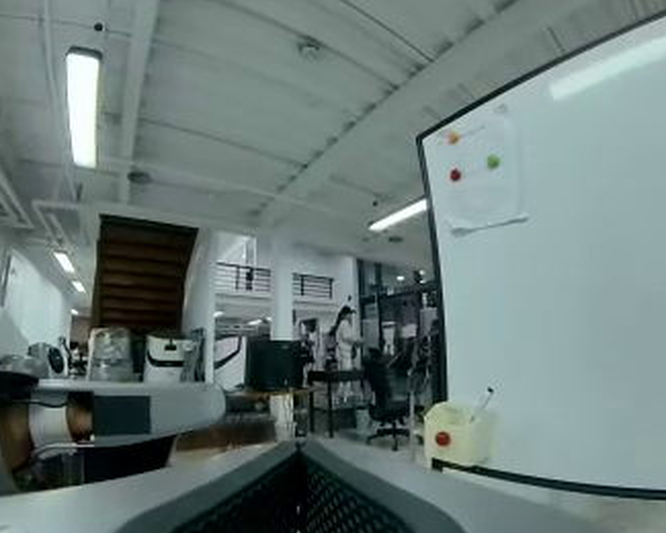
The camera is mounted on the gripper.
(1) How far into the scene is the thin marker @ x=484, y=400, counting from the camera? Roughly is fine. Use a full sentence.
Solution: Looking through the camera, the thin marker @ x=484, y=400 is about 0.54 meters away.
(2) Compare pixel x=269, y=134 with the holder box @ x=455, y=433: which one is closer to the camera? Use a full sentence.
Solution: Out of pixel x=269, y=134 and the holder box @ x=455, y=433, closest to the camera is the holder box @ x=455, y=433.
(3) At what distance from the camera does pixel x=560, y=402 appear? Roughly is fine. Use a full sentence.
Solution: The estimated depth of pixel x=560, y=402 from the camera is 0.47 meters.
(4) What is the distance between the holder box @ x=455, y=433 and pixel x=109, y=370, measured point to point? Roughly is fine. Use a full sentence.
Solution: Pixel x=109, y=370 lies at a distance from the holder box @ x=455, y=433 of about 4.01 meters.
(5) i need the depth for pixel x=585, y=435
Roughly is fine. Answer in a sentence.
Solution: The distance between the camera and pixel x=585, y=435 comes out to 0.41 meters.
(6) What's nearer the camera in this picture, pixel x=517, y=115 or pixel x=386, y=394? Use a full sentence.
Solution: Of pixel x=517, y=115 and pixel x=386, y=394, the shallower in depth is pixel x=517, y=115.
